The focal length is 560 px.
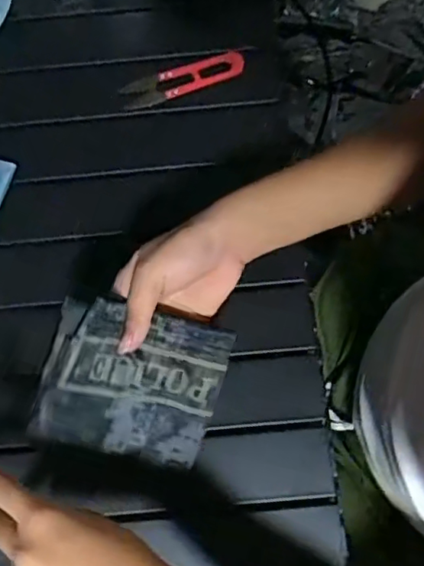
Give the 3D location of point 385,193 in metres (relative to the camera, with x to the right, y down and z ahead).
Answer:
(0.120, -0.062, 0.397)

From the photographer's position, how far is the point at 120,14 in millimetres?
555

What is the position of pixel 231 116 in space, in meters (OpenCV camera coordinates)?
(0.018, -0.155, 0.530)

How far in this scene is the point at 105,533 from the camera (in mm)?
324

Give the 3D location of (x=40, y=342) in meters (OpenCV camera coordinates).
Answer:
(-0.144, 0.050, 0.469)

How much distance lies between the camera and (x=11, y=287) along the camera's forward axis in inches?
18.67

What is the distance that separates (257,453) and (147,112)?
0.320 metres

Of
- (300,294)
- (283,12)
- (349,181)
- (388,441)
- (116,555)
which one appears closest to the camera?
(116,555)

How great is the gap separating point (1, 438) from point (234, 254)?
0.794ft

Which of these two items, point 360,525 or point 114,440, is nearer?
point 114,440

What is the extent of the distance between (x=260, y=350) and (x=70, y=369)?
171 millimetres

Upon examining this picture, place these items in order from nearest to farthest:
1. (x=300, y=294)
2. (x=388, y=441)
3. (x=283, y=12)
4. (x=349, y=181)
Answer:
(x=349, y=181), (x=388, y=441), (x=300, y=294), (x=283, y=12)

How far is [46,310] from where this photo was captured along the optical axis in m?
0.474

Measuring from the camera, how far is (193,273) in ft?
1.231

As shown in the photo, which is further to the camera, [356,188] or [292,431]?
[292,431]

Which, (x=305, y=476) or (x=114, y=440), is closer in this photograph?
(x=114, y=440)

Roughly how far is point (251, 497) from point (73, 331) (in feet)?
0.651

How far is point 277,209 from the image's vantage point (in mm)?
384

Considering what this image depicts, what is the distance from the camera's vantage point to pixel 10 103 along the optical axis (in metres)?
0.529

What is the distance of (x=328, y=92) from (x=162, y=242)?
597 millimetres

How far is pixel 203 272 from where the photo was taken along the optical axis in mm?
380

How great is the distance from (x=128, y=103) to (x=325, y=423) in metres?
0.335

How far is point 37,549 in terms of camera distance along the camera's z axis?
0.310m
